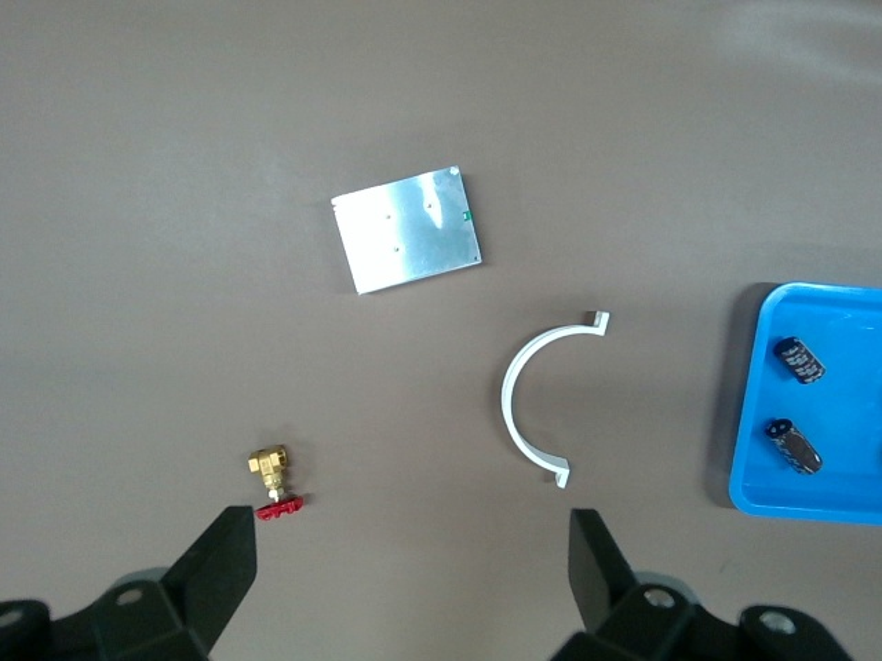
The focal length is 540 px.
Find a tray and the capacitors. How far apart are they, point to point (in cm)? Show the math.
Tray: pixel (844, 408), depth ≈ 60.7 cm
Capacitors: pixel (795, 446), depth ≈ 58.6 cm
Difference in the image plane ≈ 8.0 cm
Depth difference = 60.7 − 58.6 = 2.1 cm
Straight-line distance = √(difference in the image plane² + depth difference²) = √(8.0² + 2.1²) = 8.3 cm
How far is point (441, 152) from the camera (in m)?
0.559
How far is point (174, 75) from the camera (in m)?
0.542
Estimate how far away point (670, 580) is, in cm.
63.8
